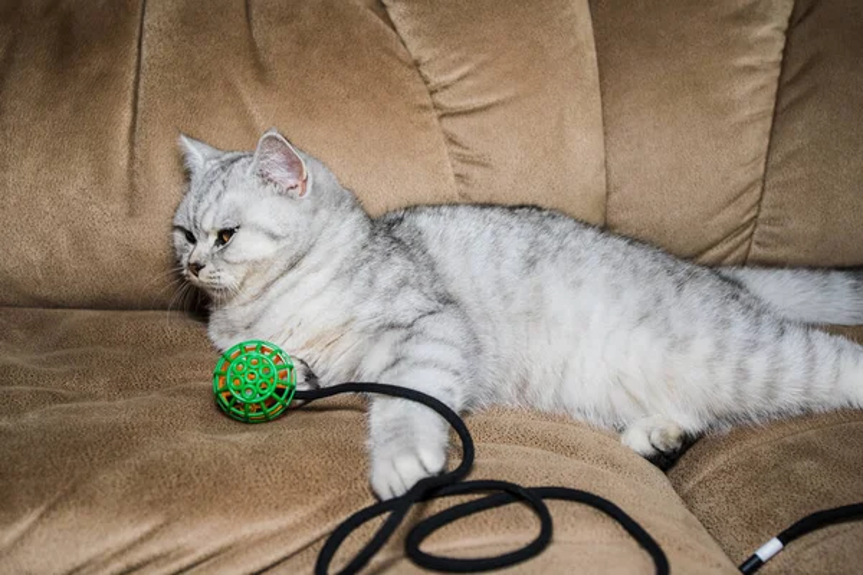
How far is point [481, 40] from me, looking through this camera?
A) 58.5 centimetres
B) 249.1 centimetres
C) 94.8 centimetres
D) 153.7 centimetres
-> C) 94.8 centimetres
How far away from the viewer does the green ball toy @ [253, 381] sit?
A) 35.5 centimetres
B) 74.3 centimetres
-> B) 74.3 centimetres
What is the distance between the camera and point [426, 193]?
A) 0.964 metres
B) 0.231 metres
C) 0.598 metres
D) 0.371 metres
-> A) 0.964 metres
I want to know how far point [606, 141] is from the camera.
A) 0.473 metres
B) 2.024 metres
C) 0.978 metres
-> C) 0.978 metres
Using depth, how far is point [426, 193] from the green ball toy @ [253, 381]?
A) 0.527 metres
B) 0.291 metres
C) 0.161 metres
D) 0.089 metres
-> B) 0.291 metres
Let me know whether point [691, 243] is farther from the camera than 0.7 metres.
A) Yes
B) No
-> A) Yes
